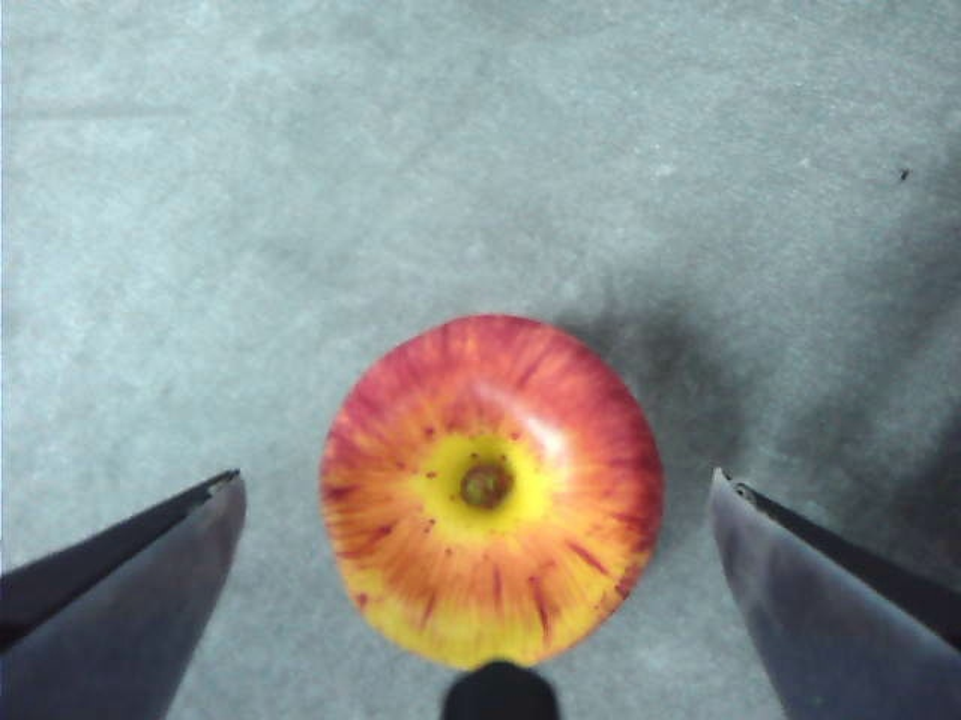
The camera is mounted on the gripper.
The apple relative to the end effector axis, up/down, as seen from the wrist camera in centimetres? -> Up 1.1cm
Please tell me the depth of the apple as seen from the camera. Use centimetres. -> About 11.7cm
